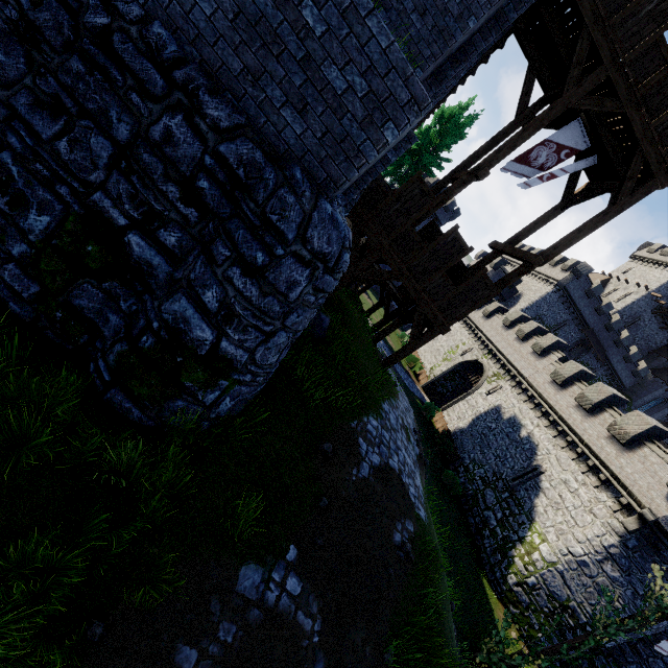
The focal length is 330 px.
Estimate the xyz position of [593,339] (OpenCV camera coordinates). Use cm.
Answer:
(3497, 77, 4503)

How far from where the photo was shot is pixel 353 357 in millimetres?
10570

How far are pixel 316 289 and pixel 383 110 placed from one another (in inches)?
105

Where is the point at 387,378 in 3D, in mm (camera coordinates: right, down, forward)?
(1911, 1577, 11875)

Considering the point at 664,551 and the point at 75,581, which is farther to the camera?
the point at 664,551

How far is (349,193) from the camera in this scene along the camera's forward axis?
8.14m

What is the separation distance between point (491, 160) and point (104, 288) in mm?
11071

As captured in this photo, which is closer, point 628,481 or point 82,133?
point 82,133

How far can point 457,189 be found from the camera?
35.8ft

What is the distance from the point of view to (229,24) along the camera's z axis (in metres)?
4.32

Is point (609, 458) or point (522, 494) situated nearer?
point (609, 458)

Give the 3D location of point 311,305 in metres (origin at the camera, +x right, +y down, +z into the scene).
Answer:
(-0.37, -0.47, 5.52)

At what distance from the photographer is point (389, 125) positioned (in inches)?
184

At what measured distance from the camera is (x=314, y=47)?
437 cm

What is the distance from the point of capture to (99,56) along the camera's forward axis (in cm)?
430

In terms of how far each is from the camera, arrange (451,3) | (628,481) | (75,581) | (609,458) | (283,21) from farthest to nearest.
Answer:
(609,458), (628,481), (451,3), (283,21), (75,581)

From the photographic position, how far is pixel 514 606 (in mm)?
17188

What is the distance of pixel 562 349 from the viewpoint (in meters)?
26.7

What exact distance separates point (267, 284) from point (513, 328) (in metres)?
32.7

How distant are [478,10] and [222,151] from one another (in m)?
7.57

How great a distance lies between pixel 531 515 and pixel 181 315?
22.3 meters

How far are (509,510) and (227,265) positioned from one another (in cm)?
2267

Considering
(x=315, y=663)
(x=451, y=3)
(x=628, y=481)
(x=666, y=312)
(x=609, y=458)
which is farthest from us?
(x=666, y=312)
